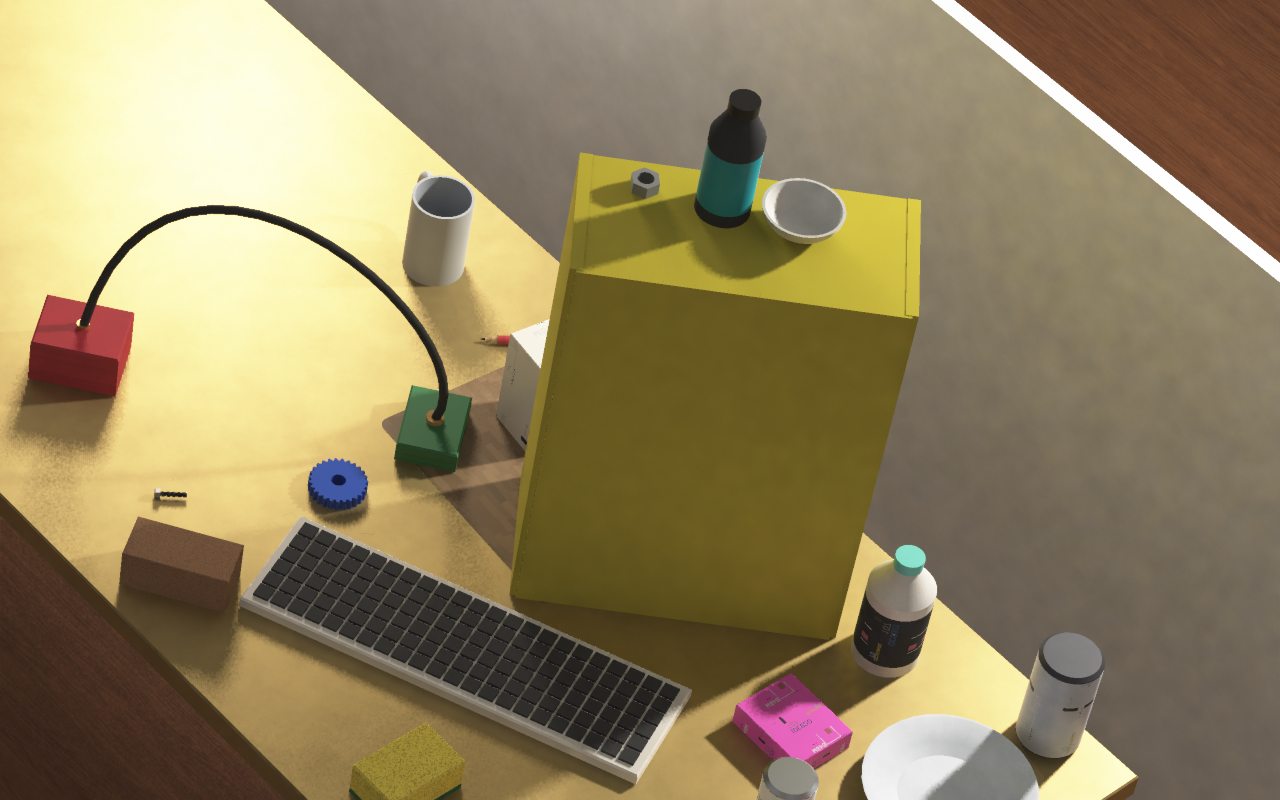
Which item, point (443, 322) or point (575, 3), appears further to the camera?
point (575, 3)

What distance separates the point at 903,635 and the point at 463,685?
1.438ft

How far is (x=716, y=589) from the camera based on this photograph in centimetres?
478.6

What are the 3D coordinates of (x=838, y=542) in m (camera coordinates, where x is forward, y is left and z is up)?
(4.727, -0.194, -0.139)

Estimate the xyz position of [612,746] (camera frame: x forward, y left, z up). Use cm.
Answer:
(467.2, 2.7, -33.5)

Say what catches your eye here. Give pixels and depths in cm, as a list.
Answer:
- bowl [803,210]: 457.8 cm
- bottle [894,614]: 474.0 cm

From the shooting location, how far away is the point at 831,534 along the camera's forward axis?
4.720 metres

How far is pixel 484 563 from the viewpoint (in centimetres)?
483.6

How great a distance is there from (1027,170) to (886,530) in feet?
2.026

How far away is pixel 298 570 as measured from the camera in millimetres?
4772

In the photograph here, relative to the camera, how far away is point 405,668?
4708 millimetres

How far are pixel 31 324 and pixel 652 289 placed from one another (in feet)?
2.626

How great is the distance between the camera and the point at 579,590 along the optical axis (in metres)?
4.797

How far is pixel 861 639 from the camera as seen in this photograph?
4792 mm

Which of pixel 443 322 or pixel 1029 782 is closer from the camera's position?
pixel 1029 782

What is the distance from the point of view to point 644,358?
14.958ft

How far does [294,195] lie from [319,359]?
0.798 ft
